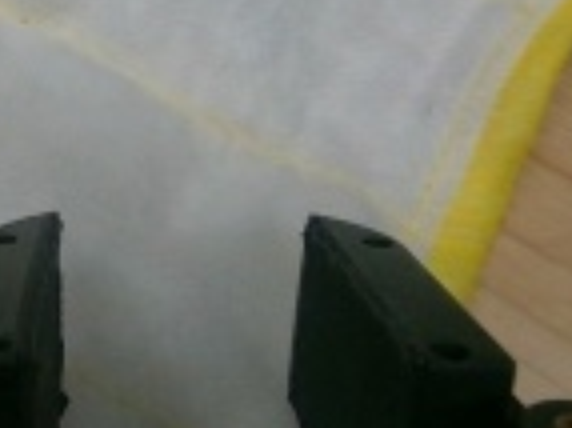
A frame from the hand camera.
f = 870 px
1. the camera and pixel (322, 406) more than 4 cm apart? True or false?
true
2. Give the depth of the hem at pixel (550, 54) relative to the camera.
approximately 15.7 cm
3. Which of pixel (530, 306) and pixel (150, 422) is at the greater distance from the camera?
pixel (530, 306)
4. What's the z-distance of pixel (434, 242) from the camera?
approximately 13.4 cm
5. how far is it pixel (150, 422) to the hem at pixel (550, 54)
approximately 9.2 cm
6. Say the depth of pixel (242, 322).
approximately 12.1 cm
